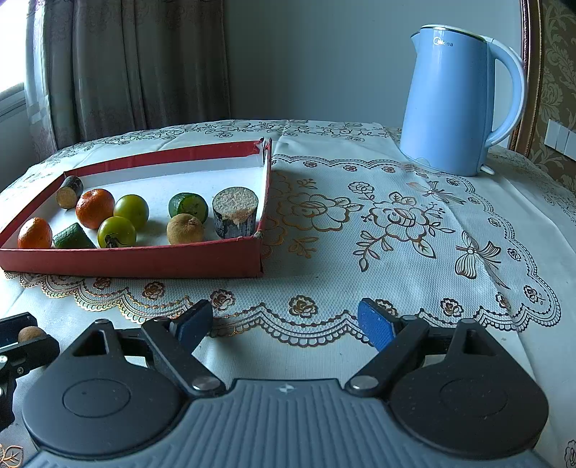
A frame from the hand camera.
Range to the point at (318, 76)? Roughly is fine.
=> roughly 0.94 meters
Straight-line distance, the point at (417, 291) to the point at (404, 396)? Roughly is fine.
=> roughly 0.14 meters
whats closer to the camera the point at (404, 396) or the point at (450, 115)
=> the point at (404, 396)
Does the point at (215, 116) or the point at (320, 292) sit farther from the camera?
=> the point at (215, 116)
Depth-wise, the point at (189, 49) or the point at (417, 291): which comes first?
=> the point at (417, 291)
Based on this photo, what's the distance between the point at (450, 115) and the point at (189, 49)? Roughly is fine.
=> roughly 1.09 meters
